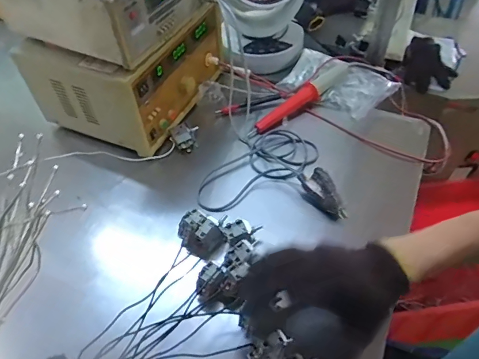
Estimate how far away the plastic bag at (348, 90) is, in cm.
83.6
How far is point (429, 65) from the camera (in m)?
1.001
